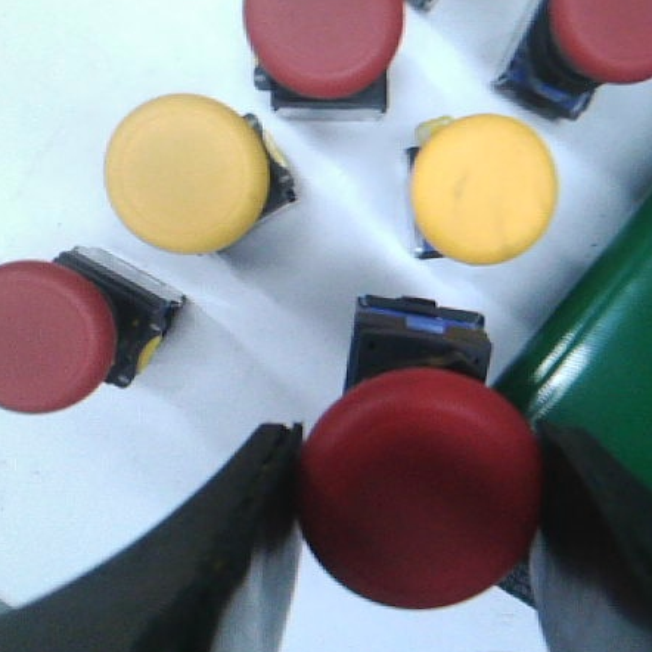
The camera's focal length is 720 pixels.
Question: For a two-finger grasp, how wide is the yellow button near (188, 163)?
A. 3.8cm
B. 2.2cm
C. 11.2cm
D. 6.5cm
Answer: A

